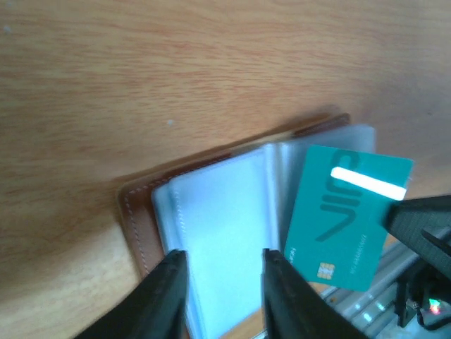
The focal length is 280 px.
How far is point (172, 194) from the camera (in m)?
0.117
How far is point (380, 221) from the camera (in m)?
0.151
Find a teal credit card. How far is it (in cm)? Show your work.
Position in the image: (348, 190)
Opposite edges: (294, 204), (382, 225)
Apparent span = √((382 - 294)² + (225 - 204)²) = 90 px
True span ≈ 4.9 cm
Depth = focal length × true span / apparent span = 280 × 4.9 / 90 = 15.2 cm
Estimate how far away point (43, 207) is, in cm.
9.7
